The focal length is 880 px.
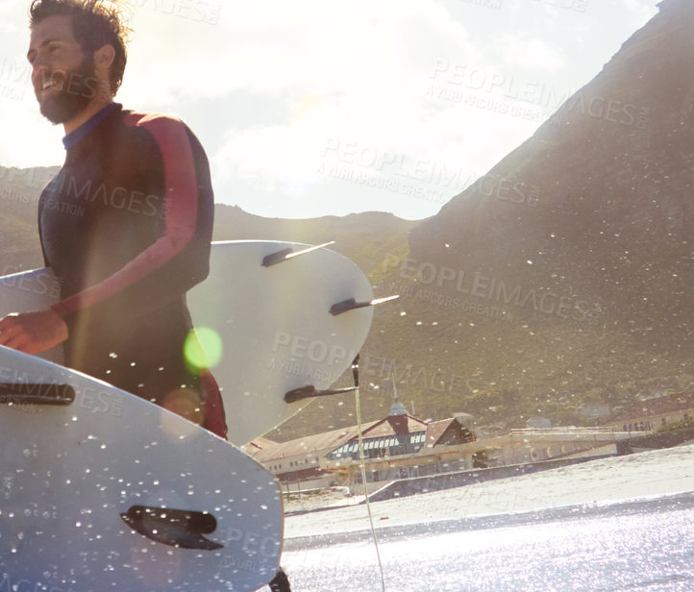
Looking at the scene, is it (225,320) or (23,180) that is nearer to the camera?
(225,320)

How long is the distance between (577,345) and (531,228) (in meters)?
18.2

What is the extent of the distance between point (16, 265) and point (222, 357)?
66.2m

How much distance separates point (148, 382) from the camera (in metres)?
2.73

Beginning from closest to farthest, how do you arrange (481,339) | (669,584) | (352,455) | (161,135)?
(161,135), (669,584), (352,455), (481,339)

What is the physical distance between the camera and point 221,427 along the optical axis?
9.81 ft

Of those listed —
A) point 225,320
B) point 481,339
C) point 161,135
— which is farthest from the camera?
point 481,339

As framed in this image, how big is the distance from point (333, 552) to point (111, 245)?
10582 mm

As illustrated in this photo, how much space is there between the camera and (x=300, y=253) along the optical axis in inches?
162

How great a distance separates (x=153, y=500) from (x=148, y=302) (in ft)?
1.90

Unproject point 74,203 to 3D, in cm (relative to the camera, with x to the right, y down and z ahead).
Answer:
(-89, -30, 285)

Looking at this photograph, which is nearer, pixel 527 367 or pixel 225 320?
pixel 225 320

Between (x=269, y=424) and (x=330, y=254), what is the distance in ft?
2.78

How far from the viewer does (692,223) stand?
77509 mm

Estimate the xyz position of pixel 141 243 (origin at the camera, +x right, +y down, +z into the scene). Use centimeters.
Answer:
(-65, -17, 277)

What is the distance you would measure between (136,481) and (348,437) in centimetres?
4547

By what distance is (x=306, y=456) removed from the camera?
5180cm

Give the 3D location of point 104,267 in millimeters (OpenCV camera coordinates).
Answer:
(-774, -91, 2807)

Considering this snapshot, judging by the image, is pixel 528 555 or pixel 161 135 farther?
pixel 528 555

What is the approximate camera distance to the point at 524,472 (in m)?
32.3

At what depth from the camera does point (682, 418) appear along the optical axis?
49.7 metres

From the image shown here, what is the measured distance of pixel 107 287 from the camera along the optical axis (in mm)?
2534

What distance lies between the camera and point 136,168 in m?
2.75
